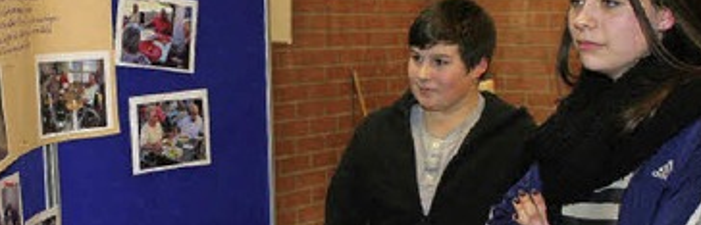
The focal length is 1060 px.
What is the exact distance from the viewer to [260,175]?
2619mm

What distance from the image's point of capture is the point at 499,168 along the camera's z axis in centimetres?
272

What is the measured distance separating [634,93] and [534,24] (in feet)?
11.1

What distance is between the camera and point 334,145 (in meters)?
4.87

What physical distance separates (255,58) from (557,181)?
91 centimetres

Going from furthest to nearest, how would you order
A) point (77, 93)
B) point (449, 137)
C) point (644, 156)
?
point (449, 137) → point (77, 93) → point (644, 156)

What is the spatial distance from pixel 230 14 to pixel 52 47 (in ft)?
1.78

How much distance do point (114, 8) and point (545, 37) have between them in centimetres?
330

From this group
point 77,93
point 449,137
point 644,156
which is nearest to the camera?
point 644,156

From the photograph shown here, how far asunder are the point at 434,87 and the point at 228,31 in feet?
2.20

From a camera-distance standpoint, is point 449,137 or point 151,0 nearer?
point 151,0

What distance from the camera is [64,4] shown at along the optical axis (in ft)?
6.77

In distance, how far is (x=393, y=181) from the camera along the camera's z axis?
9.29 ft

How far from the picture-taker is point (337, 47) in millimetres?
4797

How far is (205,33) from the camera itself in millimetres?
2429

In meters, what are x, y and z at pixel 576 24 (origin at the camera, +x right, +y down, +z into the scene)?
(0.41, -0.16, 1.95)

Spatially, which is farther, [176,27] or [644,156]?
[176,27]

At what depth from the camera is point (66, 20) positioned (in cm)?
207

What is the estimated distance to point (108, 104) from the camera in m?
2.19

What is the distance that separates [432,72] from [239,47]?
0.63m

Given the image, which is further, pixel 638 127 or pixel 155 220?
pixel 155 220

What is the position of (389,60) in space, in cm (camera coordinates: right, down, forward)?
(19, -25, 517)

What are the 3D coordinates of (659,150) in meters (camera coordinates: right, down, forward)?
(0.51, 0.06, 1.75)
